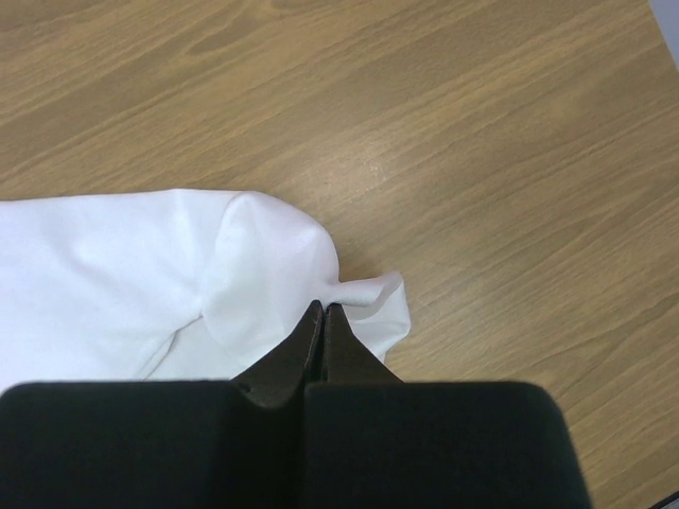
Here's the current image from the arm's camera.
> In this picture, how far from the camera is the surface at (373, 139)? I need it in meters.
0.257 m.
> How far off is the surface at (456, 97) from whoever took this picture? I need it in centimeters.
26.1 cm.
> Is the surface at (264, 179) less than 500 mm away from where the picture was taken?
Yes.
